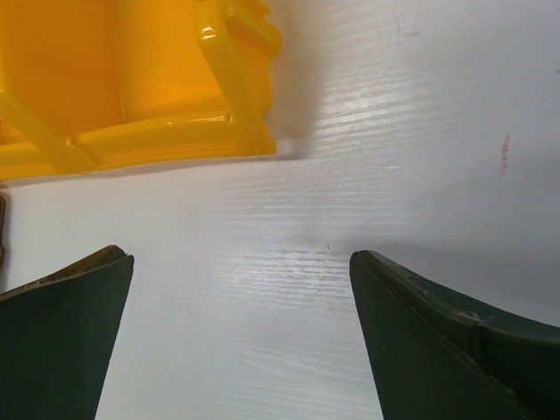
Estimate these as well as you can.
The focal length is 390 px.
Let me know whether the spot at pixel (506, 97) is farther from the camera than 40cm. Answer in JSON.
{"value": false}
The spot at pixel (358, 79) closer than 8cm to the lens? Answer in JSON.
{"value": false}
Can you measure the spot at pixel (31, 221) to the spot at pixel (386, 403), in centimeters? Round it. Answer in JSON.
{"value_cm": 29}
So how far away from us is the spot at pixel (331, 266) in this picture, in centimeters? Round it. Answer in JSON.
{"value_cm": 21}
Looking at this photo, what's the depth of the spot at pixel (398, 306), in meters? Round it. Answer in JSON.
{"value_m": 0.11}
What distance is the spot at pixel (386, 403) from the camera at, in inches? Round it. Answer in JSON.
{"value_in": 5}
